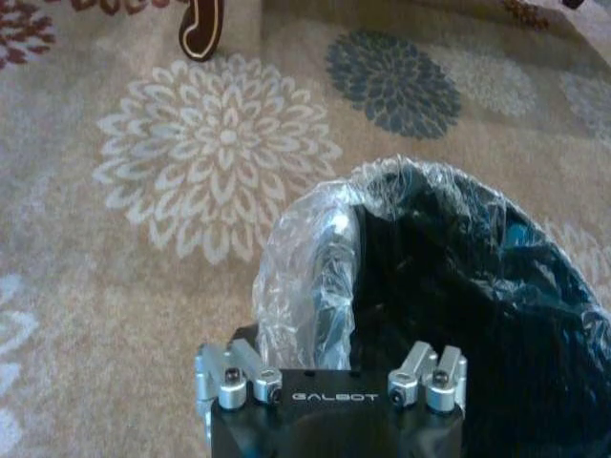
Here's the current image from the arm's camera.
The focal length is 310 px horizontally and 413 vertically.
Does point (257, 433) fall at a range of less than 200 millimetres from the camera? (Y/N)
Y
What's the spatial distance between point (109, 90) and point (310, 180)? Roughly is fine.
around 417 millimetres
Compute the depth of point (348, 87) in camera coordinates. Roughly is fine.
around 754 millimetres
Which of these is closer to the viewer: point (549, 378) or point (109, 90)?
point (549, 378)
Does point (95, 316) lie farther from the camera than point (220, 215)? (Y/N)
N
Checking: how far is point (310, 180) from my camera right now? Roughly is fine.
around 589 millimetres
Calculate the distance from point (257, 433) to point (348, 87). Roughly is fine.
around 718 millimetres
How far is point (220, 215) from point (549, 378)? Roughly is fine.
around 446 millimetres
